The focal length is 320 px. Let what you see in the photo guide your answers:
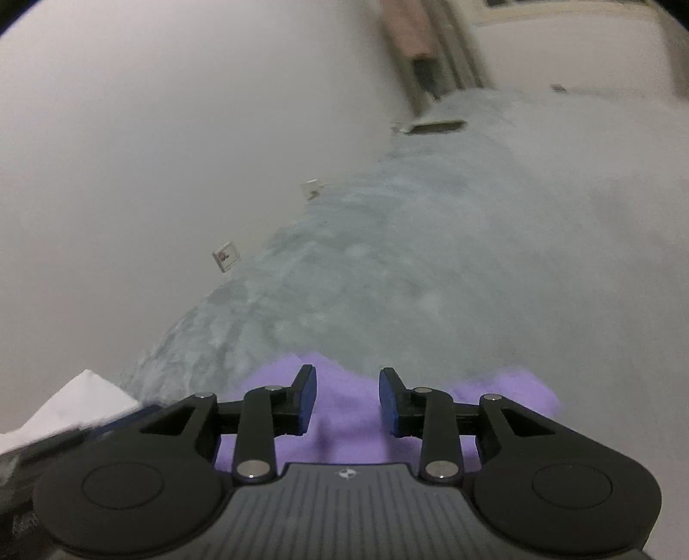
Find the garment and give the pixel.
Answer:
[345,414]

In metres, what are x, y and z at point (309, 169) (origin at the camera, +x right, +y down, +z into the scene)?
(-0.171, -0.622, 1.440)

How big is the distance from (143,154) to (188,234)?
0.35m

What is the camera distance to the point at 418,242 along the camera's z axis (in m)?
0.35

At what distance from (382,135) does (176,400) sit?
1961 mm

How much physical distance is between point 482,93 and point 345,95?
85.5 cm

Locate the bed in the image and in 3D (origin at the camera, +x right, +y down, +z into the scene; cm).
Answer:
[431,259], at (8.9, -4.2, 32.1)

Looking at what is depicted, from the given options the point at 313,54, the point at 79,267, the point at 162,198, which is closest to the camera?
the point at 79,267

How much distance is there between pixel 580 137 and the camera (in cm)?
43.2

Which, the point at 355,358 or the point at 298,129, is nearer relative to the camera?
the point at 355,358

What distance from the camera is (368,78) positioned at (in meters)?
1.68

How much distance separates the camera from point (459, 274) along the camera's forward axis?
0.940 feet

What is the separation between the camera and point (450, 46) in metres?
1.57

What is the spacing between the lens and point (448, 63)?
5.481ft

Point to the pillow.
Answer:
[73,409]

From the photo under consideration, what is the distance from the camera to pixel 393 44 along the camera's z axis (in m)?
1.84

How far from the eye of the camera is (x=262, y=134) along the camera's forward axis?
1.22 metres

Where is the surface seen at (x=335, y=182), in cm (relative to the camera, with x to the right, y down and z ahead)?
(-2.0, -24.1, 63.1)

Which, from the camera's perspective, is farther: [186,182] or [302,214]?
[186,182]

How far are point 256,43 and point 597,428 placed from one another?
5.513ft
